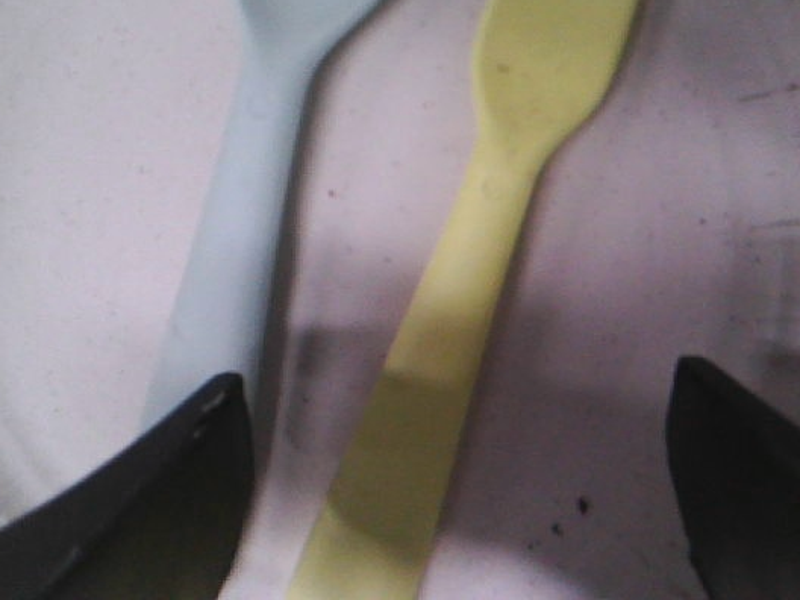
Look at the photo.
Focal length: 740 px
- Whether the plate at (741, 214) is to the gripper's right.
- yes
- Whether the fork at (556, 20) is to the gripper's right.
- yes
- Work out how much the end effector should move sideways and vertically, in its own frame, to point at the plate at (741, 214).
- right by 4.9 cm, up by 2.4 cm
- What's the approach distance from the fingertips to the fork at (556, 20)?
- 4.0 cm
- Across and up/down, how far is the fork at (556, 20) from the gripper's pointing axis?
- right by 1.5 cm, up by 5.7 cm
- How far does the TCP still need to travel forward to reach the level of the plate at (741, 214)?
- 3.0 cm
